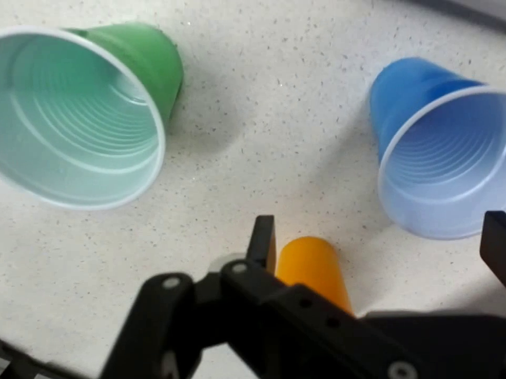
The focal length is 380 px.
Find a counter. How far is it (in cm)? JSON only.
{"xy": [261, 173], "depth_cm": 33.3}
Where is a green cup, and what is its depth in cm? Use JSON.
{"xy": [71, 116], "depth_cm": 23.7}
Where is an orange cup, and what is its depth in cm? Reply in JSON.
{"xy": [313, 268], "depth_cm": 32.8}
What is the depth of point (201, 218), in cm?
35.6
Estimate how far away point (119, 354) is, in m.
0.081
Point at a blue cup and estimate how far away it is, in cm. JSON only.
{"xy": [461, 153], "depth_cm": 26.4}
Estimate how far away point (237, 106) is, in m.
0.300
